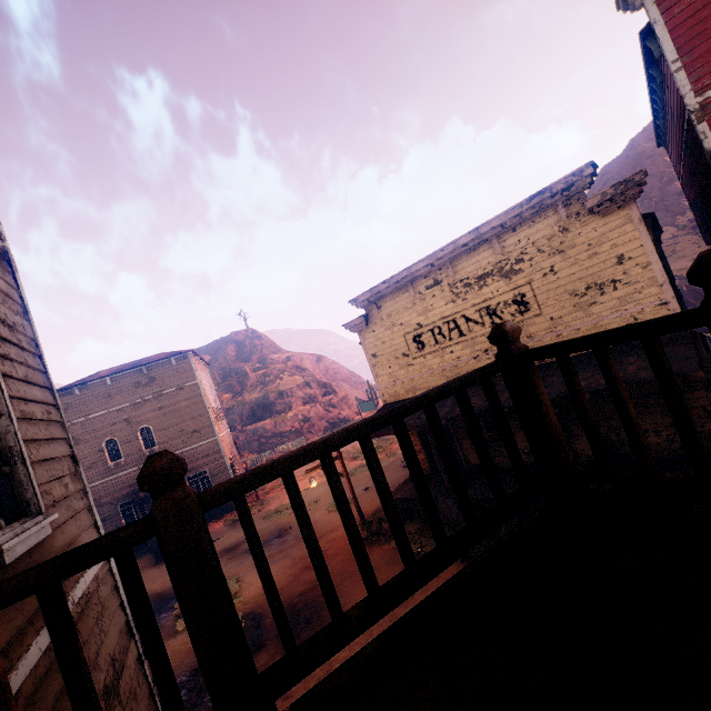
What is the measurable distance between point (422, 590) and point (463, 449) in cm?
531

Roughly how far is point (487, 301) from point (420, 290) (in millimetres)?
2514

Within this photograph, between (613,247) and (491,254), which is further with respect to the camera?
(491,254)

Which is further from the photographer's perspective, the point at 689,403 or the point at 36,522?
the point at 689,403

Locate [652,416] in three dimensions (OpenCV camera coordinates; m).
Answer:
(7.89, 1.61, 9.44)

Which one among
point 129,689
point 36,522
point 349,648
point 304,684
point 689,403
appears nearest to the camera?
point 36,522

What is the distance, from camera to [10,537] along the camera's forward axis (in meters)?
2.46

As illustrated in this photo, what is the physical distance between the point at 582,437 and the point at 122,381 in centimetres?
2492

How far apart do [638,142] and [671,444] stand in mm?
56537

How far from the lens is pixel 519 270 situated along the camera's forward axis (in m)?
10.8

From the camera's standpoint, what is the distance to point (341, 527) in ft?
49.8

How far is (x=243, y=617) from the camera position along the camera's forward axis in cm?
1118

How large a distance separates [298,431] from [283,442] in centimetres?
211

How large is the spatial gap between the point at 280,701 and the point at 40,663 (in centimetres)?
744

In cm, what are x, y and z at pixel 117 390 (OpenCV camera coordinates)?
(-1520, 223, 2267)

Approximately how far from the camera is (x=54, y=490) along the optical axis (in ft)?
11.6

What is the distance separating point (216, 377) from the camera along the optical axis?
61438mm

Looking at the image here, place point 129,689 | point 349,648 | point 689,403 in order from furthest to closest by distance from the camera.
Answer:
point 689,403 > point 349,648 > point 129,689

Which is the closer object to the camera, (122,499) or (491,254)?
(491,254)

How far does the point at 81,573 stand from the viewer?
3.49 metres

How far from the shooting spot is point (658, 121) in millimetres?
13570

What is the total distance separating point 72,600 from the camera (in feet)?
10.2

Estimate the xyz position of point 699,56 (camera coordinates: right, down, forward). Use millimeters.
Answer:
(7439, -6478, 7691)
